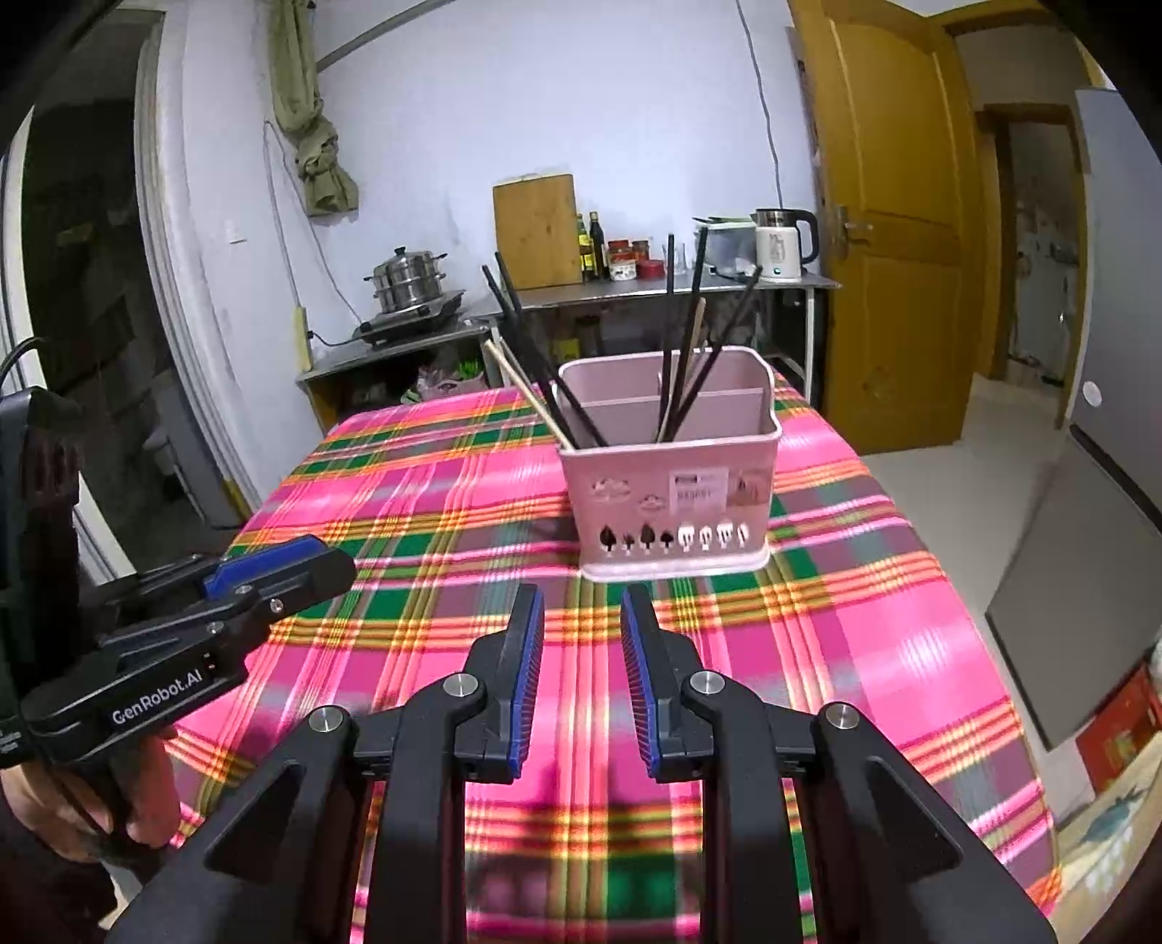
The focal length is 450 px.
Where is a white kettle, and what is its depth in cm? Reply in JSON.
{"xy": [781, 257], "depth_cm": 112.7}
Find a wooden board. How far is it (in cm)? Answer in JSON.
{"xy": [538, 247], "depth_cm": 151.0}
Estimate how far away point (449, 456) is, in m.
0.550
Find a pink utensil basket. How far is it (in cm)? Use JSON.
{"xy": [696, 493], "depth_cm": 28.9}
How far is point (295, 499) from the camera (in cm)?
52.6
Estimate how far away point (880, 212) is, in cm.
105.2
